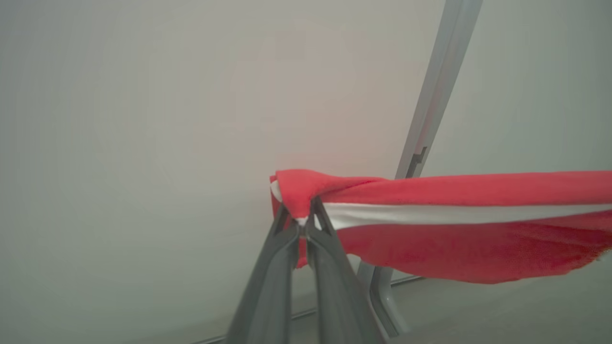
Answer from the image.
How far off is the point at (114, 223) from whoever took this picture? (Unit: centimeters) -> 28.1
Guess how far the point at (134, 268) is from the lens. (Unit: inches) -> 12.9
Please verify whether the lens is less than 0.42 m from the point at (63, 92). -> yes
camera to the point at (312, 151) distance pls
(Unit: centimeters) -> 33.1
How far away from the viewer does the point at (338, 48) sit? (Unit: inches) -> 10.9
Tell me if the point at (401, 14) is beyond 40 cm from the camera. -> no
